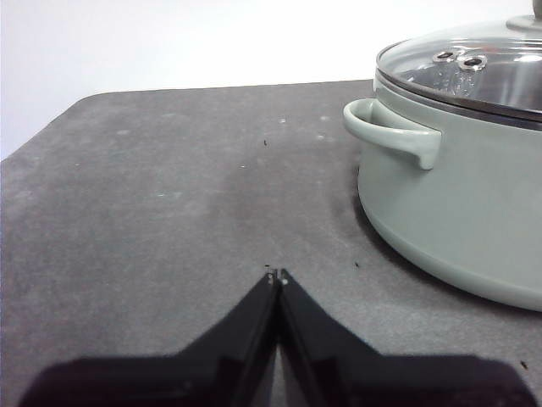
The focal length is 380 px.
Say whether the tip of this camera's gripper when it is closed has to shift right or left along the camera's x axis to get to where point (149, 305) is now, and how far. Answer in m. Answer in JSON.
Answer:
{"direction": "left", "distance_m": 0.094}

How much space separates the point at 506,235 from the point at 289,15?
618mm

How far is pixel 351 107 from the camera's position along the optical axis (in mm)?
264

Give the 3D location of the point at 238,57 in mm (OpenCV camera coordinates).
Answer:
(-75, -283, 742)

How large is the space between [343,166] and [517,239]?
9.88 inches

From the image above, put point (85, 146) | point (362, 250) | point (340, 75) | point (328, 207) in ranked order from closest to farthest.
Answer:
point (362, 250), point (328, 207), point (85, 146), point (340, 75)

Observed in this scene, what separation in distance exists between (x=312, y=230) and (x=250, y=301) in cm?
25.2

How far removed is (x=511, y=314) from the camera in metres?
0.26

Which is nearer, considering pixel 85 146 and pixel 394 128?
pixel 394 128

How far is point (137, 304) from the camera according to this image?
0.937 feet

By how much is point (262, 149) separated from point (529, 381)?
374 millimetres

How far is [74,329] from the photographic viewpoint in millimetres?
269

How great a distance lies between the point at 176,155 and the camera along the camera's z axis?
1.653 ft

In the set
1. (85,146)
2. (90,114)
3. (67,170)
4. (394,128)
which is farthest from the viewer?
(90,114)

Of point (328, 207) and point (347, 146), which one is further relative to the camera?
point (347, 146)

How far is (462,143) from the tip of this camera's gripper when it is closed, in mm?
149

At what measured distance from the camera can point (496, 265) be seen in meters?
0.23

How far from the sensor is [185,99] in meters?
0.70

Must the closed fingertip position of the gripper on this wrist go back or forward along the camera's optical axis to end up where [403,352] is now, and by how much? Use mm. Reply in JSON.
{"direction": "forward", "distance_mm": 110}

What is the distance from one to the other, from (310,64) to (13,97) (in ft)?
1.91

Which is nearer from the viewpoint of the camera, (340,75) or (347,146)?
(347,146)

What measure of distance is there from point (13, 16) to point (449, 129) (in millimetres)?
782

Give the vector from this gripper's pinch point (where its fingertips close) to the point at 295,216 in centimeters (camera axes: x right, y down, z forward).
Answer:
(1.7, -1.5, 24.1)

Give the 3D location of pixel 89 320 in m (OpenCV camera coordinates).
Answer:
(-0.134, 0.083, 0.275)

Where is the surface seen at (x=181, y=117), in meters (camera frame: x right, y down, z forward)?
(-0.155, -0.140, 0.623)

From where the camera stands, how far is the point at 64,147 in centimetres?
54.3

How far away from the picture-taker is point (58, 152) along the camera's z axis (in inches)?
20.85
